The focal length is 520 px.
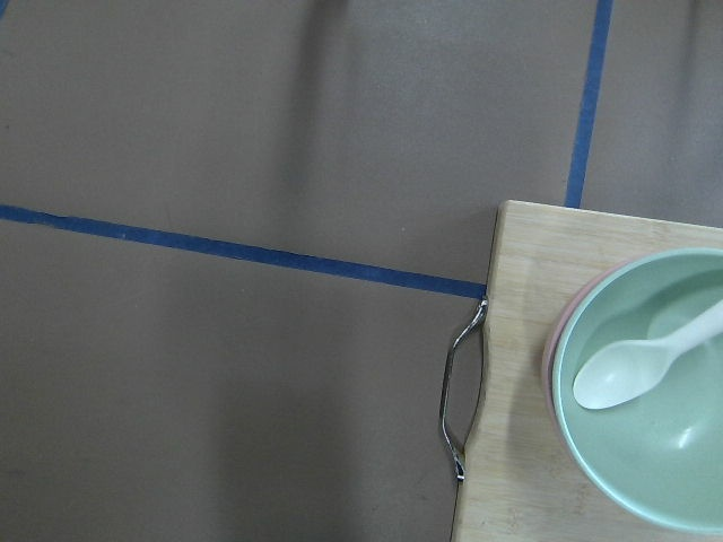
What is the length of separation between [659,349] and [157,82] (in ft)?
1.136

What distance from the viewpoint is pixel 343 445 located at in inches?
13.42

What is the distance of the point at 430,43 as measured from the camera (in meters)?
0.345

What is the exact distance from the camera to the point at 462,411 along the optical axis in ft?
1.109

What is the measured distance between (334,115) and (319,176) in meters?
0.042

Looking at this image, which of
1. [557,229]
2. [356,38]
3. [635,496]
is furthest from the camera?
[356,38]

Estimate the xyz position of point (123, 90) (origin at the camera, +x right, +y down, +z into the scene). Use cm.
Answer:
(-16.1, -12.0, 35.1)

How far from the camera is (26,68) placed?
0.354 metres

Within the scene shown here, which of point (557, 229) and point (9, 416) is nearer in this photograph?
point (557, 229)

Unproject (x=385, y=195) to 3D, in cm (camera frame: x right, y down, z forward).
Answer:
(1.5, -4.8, 34.4)

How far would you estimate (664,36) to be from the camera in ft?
1.116

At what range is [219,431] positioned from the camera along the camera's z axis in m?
0.344

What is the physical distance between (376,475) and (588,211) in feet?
0.706

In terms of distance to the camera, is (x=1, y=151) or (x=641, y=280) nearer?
(x=641, y=280)

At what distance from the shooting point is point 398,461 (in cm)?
33.9

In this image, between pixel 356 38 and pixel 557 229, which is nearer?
pixel 557 229

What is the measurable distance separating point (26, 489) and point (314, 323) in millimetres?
223

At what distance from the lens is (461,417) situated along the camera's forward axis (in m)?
0.338

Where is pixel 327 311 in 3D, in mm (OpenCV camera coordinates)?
(-24, 27, 343)

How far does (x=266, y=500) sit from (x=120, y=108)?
27.8cm

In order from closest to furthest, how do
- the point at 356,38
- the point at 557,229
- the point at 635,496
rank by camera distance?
the point at 635,496
the point at 557,229
the point at 356,38

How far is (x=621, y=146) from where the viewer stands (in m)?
0.339

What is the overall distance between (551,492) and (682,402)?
0.308 ft
